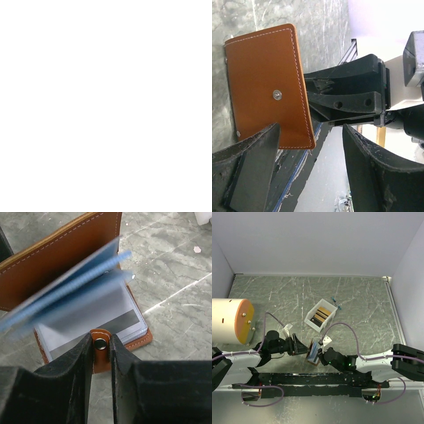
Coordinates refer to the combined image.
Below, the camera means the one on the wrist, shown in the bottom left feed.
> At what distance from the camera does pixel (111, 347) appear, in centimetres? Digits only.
11.3
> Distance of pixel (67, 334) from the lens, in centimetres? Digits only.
15.7
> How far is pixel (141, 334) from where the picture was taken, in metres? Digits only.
0.155
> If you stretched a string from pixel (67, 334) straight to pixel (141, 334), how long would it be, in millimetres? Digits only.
66
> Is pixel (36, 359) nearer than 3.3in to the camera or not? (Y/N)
N
